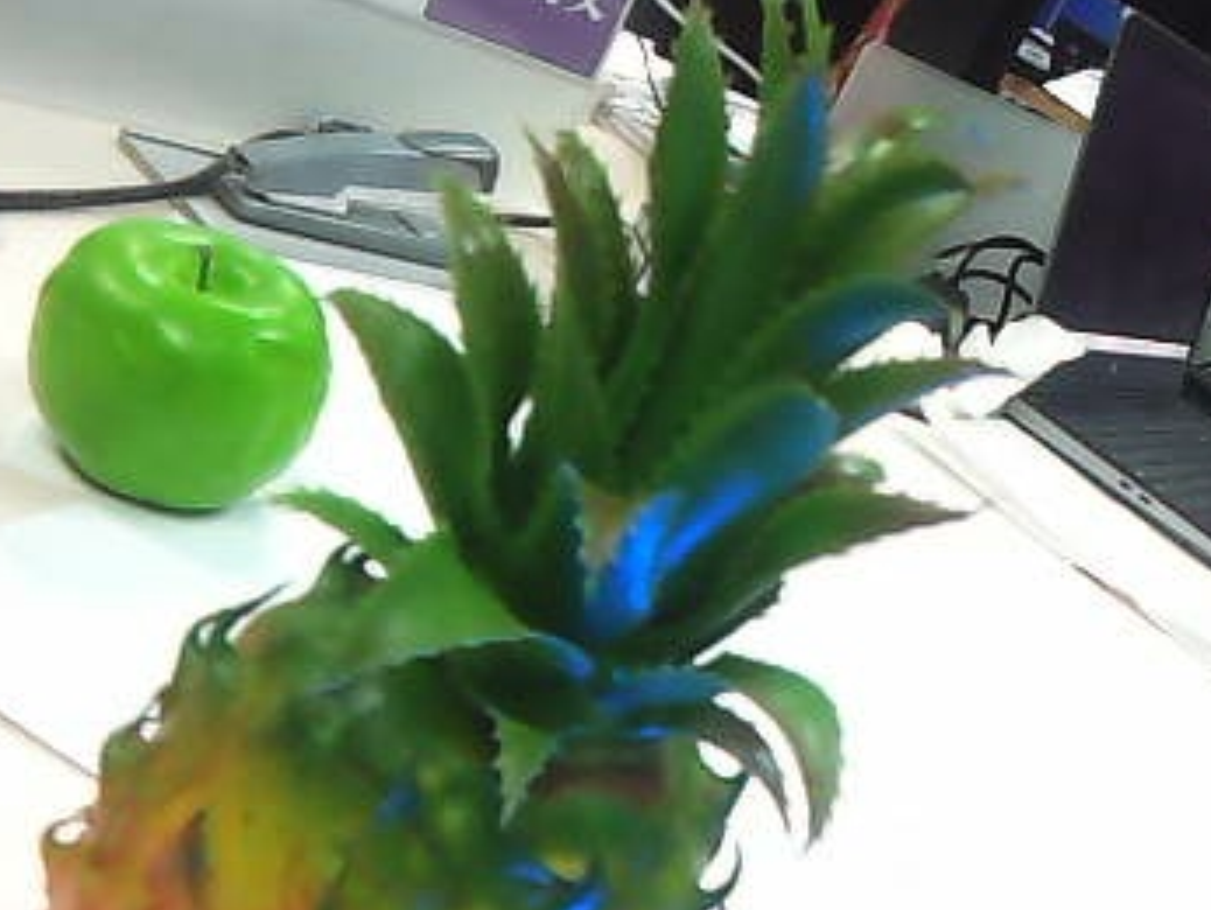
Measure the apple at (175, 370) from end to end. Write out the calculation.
Real size ≈ 8.0 cm
Opposite edges: (143, 501), (210, 233)
Size in the image = √((210 − 143)² + (501 − 233)²) = 276 px
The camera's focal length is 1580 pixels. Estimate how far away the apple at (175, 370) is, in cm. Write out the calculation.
Distance = focal length × real size ÷ size in the image = 1580 × 8.0 ÷ 276 = 45.8 cm
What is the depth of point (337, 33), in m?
0.75
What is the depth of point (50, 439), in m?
0.46
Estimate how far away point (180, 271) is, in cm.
44.1
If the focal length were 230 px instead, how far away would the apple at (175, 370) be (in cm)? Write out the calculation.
Distance = focal length × real size ÷ size in the image = 230 × 8.0 ÷ 276 = 6.7 cm
